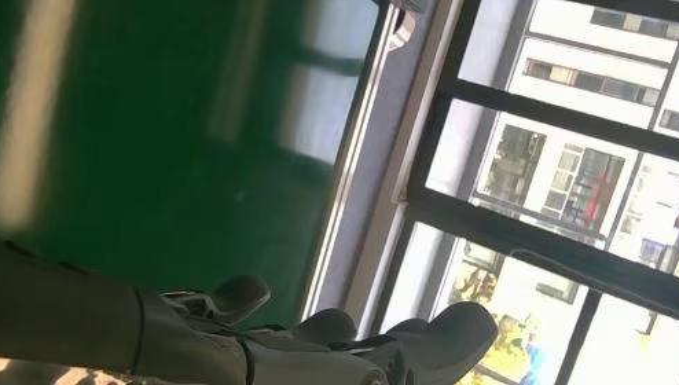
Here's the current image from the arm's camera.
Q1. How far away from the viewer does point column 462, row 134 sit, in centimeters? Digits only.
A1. 273.1

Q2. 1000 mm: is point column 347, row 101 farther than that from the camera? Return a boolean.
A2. false

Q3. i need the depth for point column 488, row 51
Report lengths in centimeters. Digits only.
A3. 266.0

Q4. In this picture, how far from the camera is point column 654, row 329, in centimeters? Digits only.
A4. 233.4

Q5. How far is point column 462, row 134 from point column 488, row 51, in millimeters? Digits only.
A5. 388

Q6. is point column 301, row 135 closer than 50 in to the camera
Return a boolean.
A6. true

